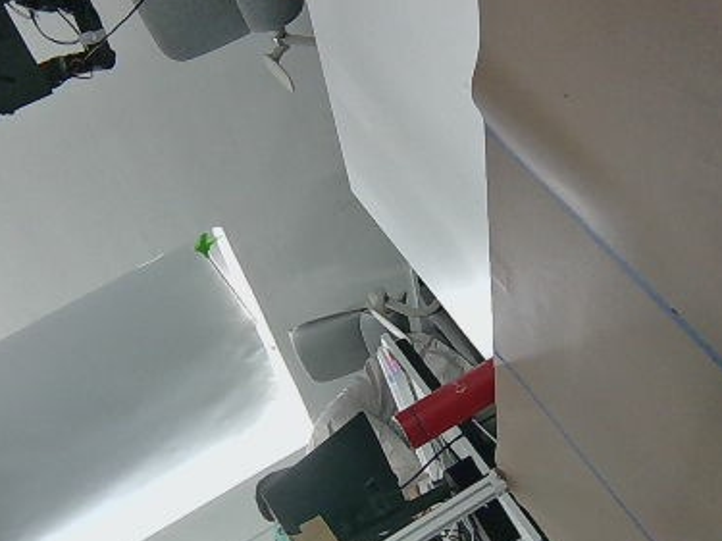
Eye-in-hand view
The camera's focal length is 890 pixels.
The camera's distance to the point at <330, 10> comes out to 142 cm.
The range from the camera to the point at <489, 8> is 71 cm.
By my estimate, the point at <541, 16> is 65 cm from the camera.
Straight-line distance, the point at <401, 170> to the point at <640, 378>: 77 cm.
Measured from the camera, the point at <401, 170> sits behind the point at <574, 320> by 63 cm.
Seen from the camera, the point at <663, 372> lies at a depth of 74 cm.
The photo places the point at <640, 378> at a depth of 79 cm.
